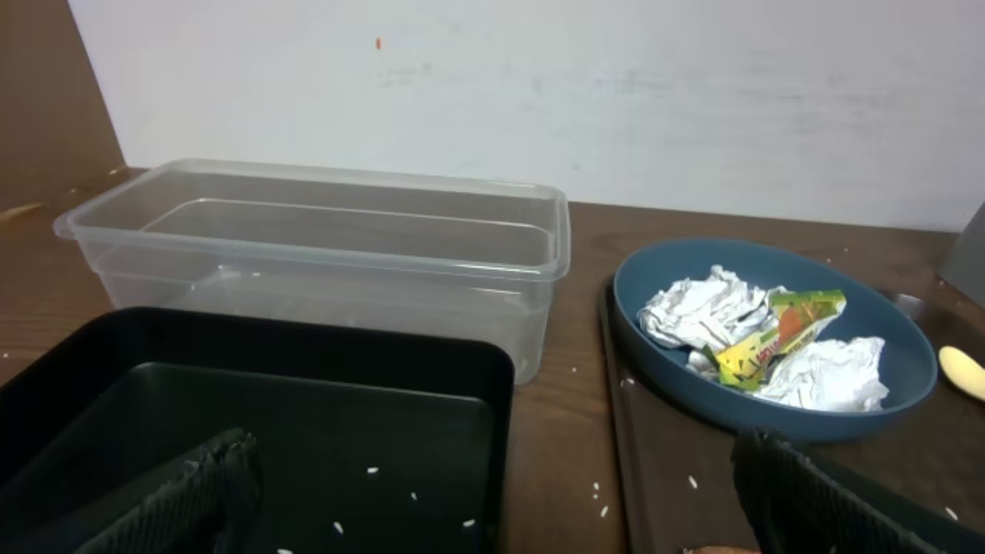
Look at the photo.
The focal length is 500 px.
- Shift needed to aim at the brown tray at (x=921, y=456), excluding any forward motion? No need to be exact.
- 10 inches right, 6 inches down
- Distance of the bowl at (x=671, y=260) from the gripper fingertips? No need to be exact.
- 14 inches
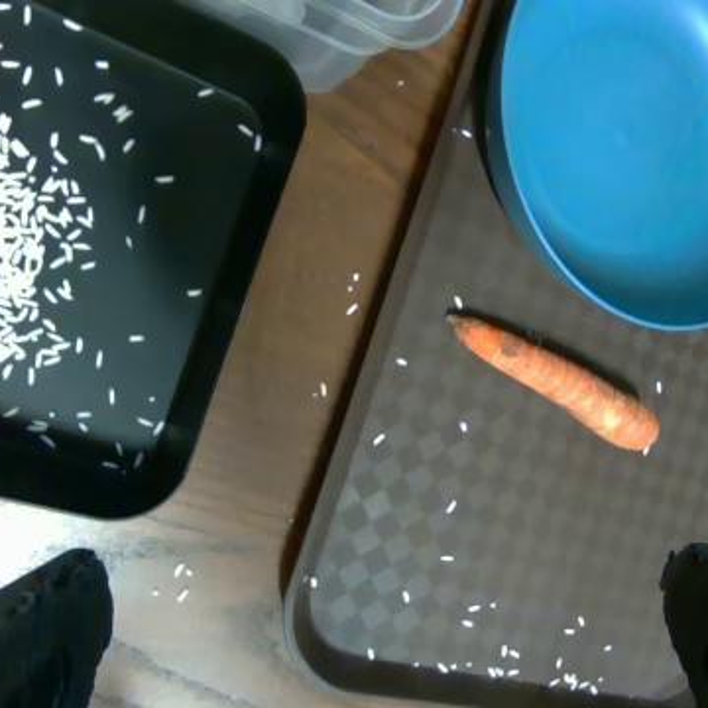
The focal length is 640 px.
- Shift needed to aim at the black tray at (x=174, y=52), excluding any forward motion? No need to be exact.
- 3 inches left, 3 inches up
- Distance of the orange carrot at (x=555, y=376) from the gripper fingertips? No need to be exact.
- 10 inches
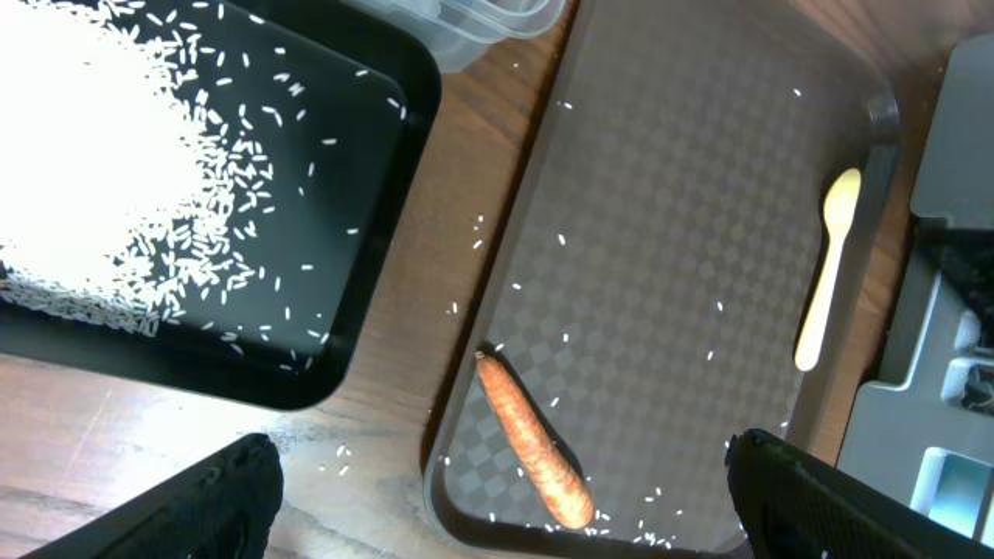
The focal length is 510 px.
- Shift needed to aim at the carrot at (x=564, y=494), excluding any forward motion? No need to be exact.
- 2 inches right, 7 inches down
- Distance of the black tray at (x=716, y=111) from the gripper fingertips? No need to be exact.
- 13 inches
